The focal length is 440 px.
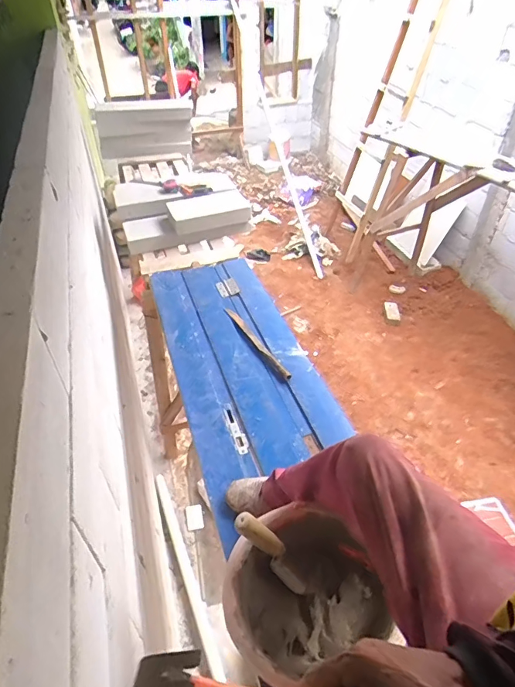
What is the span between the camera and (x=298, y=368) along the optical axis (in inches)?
54.97

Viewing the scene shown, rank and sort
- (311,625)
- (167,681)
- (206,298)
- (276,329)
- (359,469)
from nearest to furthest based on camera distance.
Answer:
(167,681) < (359,469) < (311,625) < (276,329) < (206,298)

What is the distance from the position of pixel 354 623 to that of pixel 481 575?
1.267 ft

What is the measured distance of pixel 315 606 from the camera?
0.79 metres

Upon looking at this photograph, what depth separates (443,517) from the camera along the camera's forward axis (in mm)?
525

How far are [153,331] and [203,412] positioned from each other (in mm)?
936

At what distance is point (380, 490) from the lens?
55.6 centimetres

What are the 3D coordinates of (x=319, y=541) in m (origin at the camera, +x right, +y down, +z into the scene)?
(0.117, 0.372, 0.827)

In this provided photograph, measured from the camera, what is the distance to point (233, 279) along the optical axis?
1821 millimetres

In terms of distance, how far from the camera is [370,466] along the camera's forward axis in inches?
22.69

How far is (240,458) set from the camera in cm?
115.9

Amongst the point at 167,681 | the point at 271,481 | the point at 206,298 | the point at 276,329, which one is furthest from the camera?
the point at 206,298

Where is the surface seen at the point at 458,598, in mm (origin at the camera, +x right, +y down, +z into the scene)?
(208, 263, 453)

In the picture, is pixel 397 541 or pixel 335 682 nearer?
pixel 335 682

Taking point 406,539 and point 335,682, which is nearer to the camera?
point 335,682

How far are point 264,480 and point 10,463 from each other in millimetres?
686

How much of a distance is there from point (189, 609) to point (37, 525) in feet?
6.21

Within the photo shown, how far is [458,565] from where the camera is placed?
479mm

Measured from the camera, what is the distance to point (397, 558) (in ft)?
1.67

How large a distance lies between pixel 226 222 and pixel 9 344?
65.81 inches

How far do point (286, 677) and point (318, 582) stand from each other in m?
0.19

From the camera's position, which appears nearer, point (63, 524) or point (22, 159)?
point (63, 524)

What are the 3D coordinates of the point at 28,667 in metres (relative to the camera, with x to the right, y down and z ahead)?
(-0.204, 0.287, 0.390)
